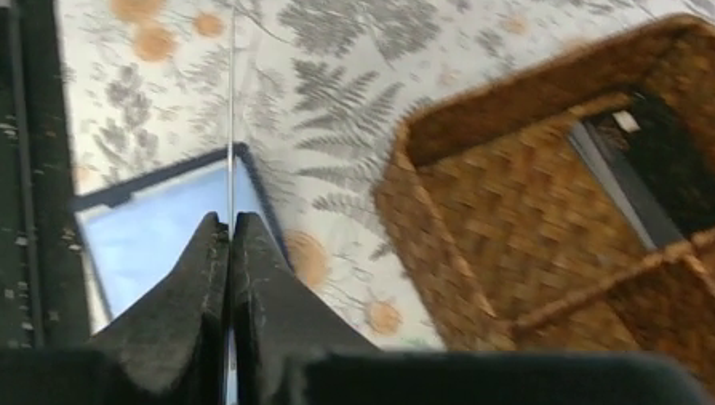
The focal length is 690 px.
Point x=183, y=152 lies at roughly forty-one centimetres from the camera.
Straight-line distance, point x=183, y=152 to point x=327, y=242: ten centimetres.
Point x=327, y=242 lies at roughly forty centimetres from the camera.
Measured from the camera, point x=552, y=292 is forty centimetres away.
